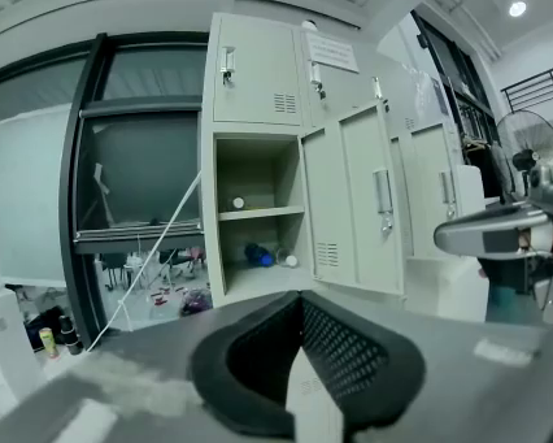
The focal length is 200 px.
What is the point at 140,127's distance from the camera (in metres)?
1.10

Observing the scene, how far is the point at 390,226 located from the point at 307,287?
0.914 ft

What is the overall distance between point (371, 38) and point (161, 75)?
6.031ft

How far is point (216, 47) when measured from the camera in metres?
0.45

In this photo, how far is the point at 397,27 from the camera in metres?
1.30

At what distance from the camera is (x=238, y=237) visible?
0.89 m

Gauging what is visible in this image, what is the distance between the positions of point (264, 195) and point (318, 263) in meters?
0.47

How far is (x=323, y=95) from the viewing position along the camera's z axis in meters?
0.51

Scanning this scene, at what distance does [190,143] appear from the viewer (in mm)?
1195

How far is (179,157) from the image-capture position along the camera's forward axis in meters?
1.20

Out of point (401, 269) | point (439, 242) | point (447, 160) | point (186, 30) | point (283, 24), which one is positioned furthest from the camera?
point (186, 30)

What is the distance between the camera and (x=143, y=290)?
1.64 meters

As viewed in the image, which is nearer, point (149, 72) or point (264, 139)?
point (264, 139)

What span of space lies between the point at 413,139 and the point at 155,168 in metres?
1.42

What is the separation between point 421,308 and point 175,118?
172.5 cm

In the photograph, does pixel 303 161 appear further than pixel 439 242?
Yes

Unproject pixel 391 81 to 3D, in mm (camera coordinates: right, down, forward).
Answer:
(503, -608, 638)

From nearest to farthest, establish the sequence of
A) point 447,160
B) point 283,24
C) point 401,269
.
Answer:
point 401,269 → point 447,160 → point 283,24

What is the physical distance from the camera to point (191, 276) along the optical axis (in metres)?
1.63

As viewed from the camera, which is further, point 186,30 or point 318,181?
point 186,30

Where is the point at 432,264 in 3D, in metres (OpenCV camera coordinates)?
(0.655, 0.205, 0.690)

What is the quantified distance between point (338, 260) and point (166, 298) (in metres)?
1.71

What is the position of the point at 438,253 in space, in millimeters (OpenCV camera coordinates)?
(484, 115, 487)
